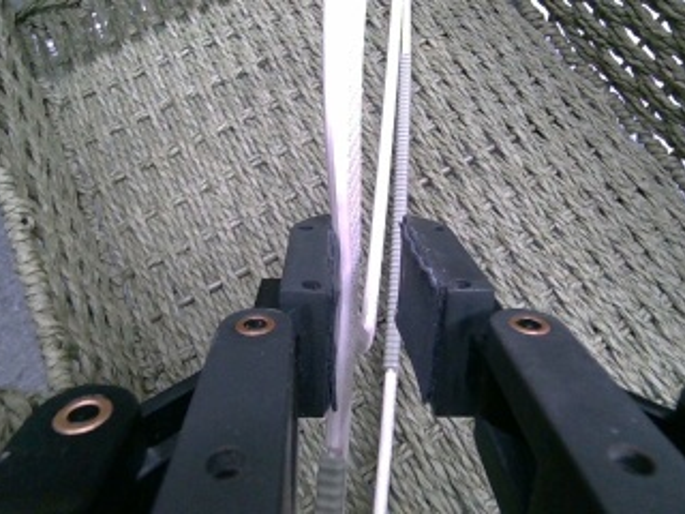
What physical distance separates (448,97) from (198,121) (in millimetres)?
124

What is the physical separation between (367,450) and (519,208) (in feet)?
0.403

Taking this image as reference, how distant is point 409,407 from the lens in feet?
0.584

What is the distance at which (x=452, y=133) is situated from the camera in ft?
0.730

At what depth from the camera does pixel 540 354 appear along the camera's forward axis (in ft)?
0.227

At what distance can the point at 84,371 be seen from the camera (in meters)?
0.131

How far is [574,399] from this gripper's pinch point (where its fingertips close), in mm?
59

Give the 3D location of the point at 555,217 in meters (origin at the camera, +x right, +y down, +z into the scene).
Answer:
(0.095, -0.018, 0.208)

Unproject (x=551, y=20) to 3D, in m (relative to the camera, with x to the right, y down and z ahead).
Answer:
(0.109, -0.123, 0.242)

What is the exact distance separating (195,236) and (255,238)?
0.027 metres

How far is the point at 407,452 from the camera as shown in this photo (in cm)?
17.3

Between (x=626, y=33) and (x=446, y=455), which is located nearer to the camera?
(x=446, y=455)

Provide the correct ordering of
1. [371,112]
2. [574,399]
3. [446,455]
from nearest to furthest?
[574,399] → [446,455] → [371,112]

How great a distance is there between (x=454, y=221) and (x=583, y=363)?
14.4 cm

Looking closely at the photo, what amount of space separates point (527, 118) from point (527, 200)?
1.75 inches

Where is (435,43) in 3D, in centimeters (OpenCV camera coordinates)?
(4.8, -11.1, 24.2)

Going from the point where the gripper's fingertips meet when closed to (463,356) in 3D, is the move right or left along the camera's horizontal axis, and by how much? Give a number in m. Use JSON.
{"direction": "right", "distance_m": 0.018}

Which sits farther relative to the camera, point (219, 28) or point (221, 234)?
point (219, 28)

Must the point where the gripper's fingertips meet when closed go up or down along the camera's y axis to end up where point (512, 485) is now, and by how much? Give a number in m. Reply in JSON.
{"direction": "down", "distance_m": 0.038}

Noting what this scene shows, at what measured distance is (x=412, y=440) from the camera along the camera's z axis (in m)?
0.174

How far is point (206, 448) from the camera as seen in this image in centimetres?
5.3

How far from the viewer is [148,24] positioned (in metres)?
0.247

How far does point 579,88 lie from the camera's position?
0.231 metres

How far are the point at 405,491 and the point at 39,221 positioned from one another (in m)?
0.156

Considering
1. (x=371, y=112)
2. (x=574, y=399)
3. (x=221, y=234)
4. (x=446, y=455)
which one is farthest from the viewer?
(x=371, y=112)

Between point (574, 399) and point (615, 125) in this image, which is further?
point (615, 125)

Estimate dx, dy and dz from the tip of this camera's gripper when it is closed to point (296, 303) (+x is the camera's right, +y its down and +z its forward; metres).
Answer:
(-0.012, 0.012, -0.028)
